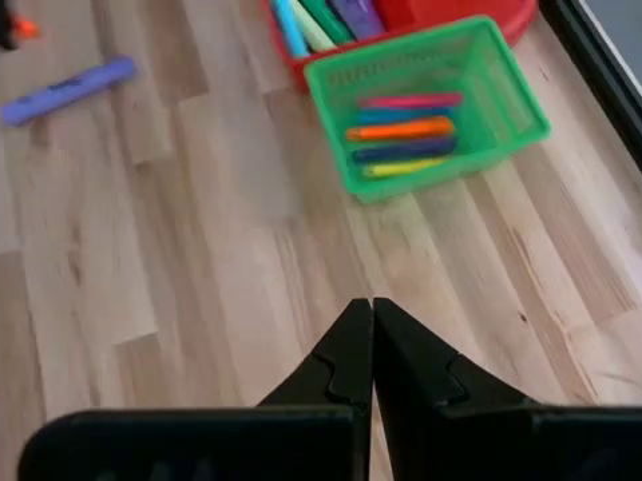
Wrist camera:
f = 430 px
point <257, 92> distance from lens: 38.7 cm
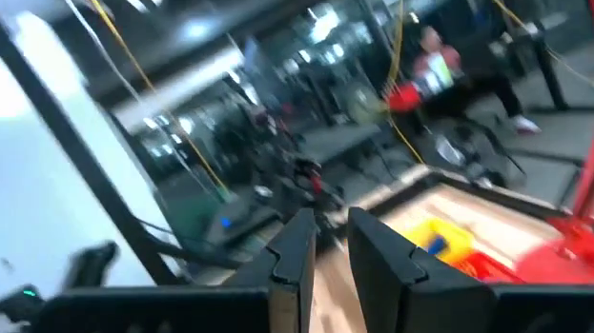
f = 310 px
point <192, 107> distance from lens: 347.6 cm
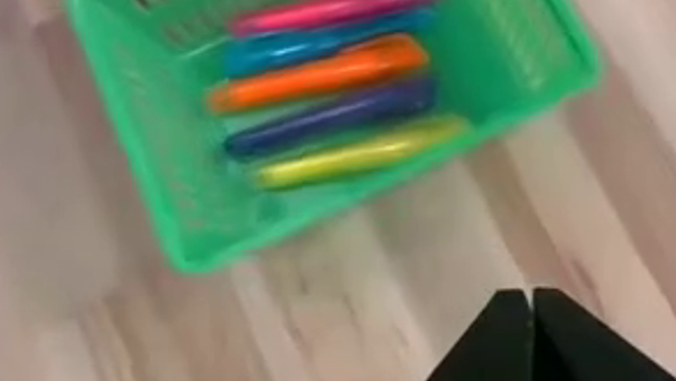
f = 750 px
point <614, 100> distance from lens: 28.7 cm
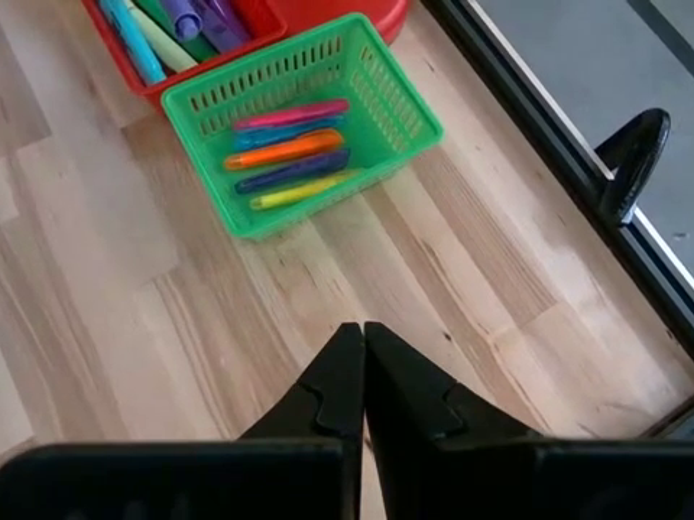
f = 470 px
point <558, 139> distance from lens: 36.8 cm
